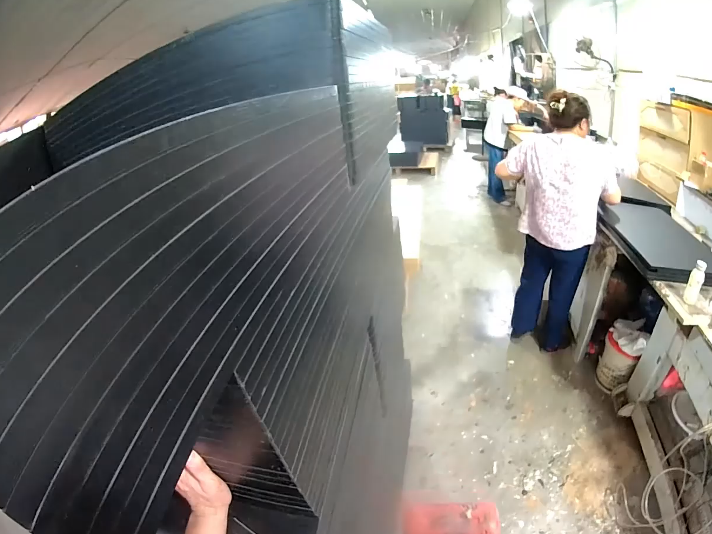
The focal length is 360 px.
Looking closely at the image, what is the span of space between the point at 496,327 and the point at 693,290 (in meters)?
1.291

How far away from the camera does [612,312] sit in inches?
67.31

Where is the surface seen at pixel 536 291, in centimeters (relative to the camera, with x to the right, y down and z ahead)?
(97.5, 11.1, 178.4)

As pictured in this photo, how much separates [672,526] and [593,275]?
4.193 feet

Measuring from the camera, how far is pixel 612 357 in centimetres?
143.8

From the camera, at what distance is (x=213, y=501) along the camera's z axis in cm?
33.5

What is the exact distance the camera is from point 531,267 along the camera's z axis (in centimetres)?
171.3

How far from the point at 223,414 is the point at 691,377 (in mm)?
1472

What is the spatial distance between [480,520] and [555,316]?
174.4cm

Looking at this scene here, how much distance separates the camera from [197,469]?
32.4 centimetres

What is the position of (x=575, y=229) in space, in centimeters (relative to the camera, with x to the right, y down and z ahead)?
(98.6, -20.7, 143.1)

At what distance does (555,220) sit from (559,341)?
0.743m

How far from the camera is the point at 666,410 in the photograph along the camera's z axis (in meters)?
1.097

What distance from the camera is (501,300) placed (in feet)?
7.359

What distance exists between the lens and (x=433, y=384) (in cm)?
177.7

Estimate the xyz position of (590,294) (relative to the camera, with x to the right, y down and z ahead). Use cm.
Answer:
(120.9, 10.4, 159.1)

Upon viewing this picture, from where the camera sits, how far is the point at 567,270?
5.222 ft
